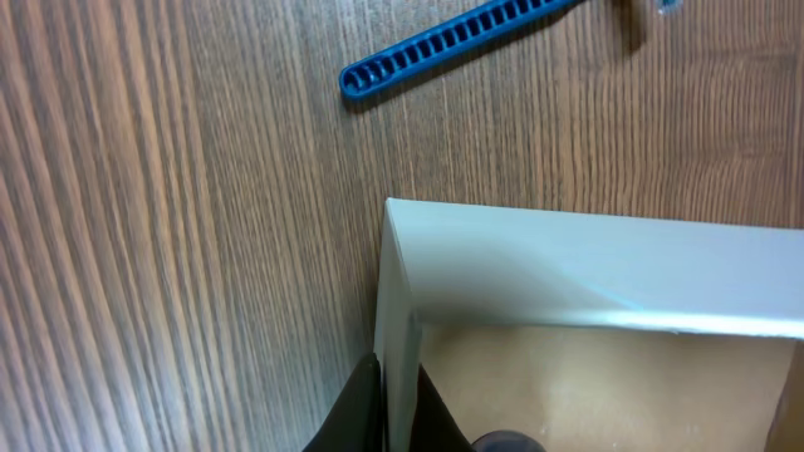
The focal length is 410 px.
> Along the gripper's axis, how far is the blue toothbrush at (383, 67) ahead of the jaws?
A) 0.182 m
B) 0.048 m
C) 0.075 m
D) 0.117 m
C
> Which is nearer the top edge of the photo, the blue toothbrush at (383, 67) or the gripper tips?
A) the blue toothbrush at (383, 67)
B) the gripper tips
A
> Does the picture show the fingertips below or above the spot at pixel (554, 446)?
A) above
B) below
A
